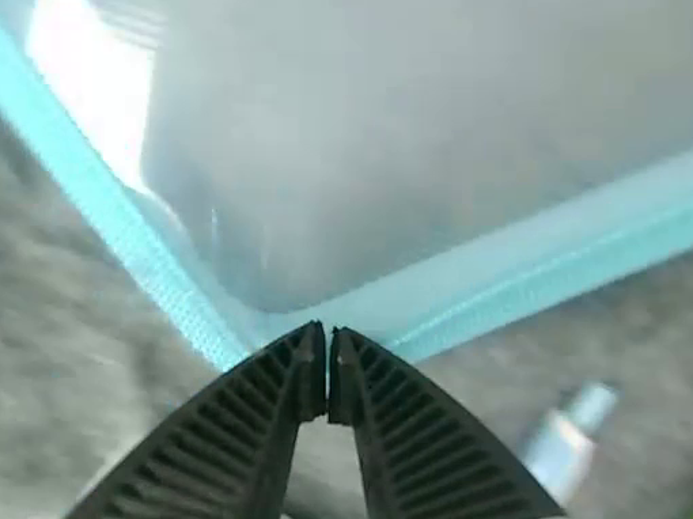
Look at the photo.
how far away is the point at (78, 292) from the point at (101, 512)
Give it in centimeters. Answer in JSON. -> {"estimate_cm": 6.9}
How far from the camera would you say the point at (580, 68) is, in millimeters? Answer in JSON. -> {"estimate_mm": 119}
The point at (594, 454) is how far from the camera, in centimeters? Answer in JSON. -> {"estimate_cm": 14.5}
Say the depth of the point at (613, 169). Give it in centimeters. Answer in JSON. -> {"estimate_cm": 12.4}
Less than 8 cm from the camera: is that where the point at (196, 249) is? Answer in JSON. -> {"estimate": false}
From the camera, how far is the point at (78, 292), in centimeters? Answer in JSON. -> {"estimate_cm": 14.0}
